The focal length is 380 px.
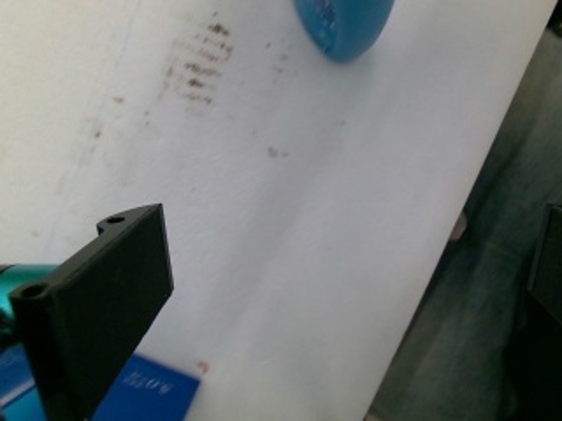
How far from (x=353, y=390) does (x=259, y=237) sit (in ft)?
0.511

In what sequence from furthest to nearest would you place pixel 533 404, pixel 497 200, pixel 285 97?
pixel 497 200 > pixel 533 404 > pixel 285 97

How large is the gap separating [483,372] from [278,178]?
11.55 inches

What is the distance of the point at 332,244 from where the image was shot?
31.4 centimetres

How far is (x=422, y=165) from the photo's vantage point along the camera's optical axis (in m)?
0.306

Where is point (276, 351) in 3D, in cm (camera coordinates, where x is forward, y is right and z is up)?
(32.3, -0.3, -11.9)

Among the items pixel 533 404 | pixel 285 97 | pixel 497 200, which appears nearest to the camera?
pixel 285 97

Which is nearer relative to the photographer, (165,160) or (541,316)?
(165,160)

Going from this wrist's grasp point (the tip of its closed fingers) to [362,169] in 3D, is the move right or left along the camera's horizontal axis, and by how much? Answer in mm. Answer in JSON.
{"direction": "right", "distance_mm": 47}

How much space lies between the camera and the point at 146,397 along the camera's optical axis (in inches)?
11.07

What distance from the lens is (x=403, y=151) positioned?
1.002ft

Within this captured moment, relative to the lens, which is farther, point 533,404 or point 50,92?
point 533,404

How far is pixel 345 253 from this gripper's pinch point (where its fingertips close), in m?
0.210

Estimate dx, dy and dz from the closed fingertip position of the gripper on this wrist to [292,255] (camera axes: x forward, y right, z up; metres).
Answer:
(0.206, -0.010, -0.035)

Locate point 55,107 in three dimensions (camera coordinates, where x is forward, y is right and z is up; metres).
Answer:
(0.313, -0.175, 0.080)

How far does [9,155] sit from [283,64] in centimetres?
22.7

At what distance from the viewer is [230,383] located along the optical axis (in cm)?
32.6

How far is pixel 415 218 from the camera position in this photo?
1.017 feet

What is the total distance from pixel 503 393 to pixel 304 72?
0.366 meters

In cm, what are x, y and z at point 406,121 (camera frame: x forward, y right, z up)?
(30.3, 10.3, 7.2)

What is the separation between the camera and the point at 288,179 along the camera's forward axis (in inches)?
12.24

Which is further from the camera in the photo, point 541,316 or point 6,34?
point 541,316

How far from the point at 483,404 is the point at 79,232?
1.356 ft

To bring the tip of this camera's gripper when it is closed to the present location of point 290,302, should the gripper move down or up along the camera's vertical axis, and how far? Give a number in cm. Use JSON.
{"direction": "down", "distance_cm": 7.5}

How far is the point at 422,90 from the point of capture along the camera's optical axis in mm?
300

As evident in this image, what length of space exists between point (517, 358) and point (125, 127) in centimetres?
41.9

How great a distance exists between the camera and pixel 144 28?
30.5 cm
